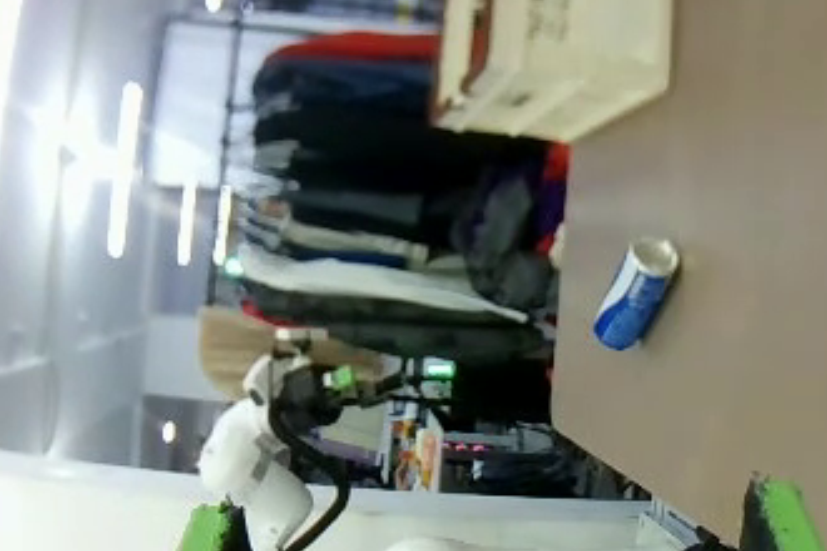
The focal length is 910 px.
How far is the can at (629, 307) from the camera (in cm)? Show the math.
Actual span: about 11.7 cm
Endpoints: (609, 347), (662, 242)
Apparent span = sqrt((662 - 609)^2 + (347 - 242)^2) = 118 px
Depth = focal length * actual span / apparent span = 910 * 11.7 / 118 = 90.2 cm
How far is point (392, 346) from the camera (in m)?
1.86
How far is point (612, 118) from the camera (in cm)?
105.2
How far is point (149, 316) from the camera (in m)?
4.00
